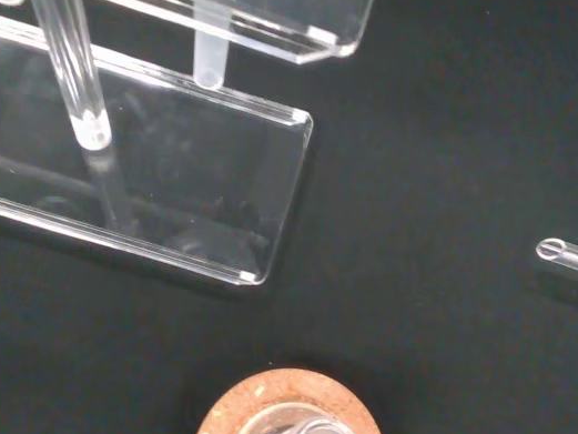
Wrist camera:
What's the additional depth of the spot at x=162, y=72 compared with the spot at x=87, y=91? A rough figure will do. Tell me briefly.
Something like 3in.
How far off is the spot at x=123, y=168 from whoever took this picture? A rough figure will do. Tell me briefly.
It's roughly 13in from the lens.
Estimate depth: the spot at x=412, y=414. A rough figure will do. Tell me briefly.
I'd say 12in.
Range to the spot at x=523, y=24? A rough figure will do. Tell me briefly.
About 15in from the camera.
